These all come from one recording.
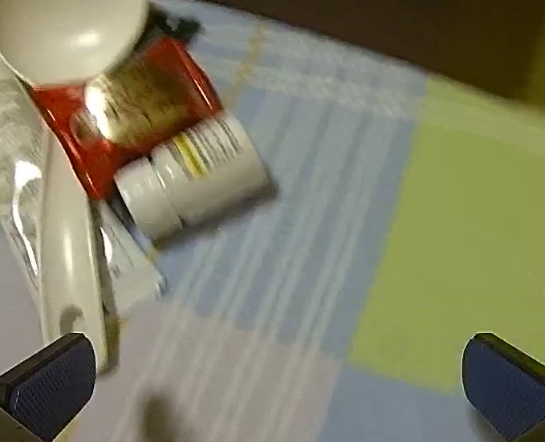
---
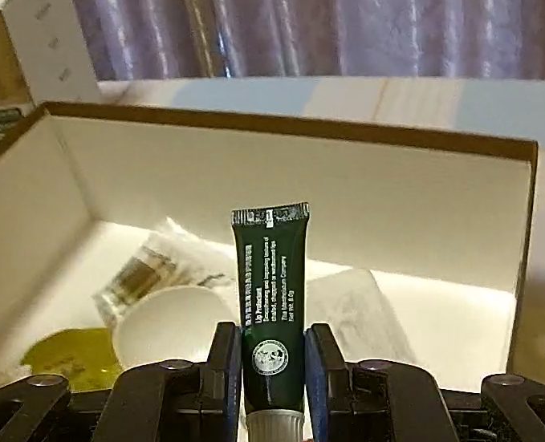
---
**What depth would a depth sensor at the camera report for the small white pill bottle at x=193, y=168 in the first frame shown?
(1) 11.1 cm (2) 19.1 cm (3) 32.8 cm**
(2) 19.1 cm

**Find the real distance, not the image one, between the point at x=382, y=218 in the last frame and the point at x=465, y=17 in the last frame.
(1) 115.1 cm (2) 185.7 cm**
(1) 115.1 cm

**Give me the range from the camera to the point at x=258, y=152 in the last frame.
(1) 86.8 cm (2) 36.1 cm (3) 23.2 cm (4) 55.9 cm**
(2) 36.1 cm

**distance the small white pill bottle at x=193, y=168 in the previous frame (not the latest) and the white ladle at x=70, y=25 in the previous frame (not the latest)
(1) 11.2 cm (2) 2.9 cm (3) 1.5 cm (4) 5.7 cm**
(1) 11.2 cm

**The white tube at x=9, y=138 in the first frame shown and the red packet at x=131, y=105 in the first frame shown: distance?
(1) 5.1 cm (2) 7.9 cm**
(1) 5.1 cm

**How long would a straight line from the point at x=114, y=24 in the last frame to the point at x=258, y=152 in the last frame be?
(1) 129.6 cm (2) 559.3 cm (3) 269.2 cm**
(1) 129.6 cm

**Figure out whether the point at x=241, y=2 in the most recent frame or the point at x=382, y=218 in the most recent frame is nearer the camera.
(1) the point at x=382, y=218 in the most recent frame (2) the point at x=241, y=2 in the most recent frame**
(1) the point at x=382, y=218 in the most recent frame

